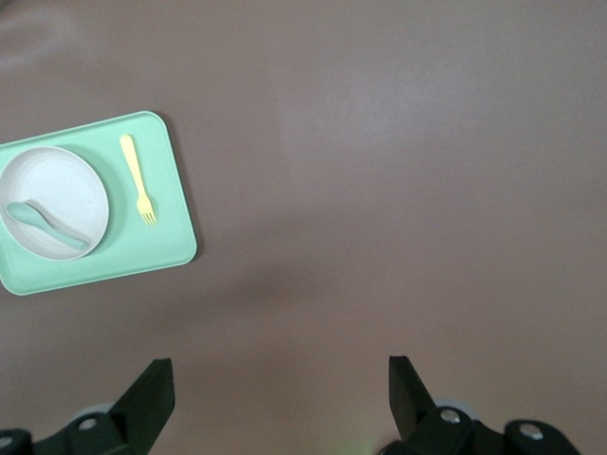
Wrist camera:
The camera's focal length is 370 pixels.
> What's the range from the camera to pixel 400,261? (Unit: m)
Approx. 0.628 m.
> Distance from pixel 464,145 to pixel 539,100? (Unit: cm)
Approx. 13.0 cm.
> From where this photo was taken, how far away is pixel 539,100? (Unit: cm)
Approx. 56.7 cm.
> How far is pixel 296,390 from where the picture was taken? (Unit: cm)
Approx. 68.6 cm.
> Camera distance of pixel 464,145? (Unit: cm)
Approx. 58.7 cm.
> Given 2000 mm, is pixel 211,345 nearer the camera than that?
Yes.
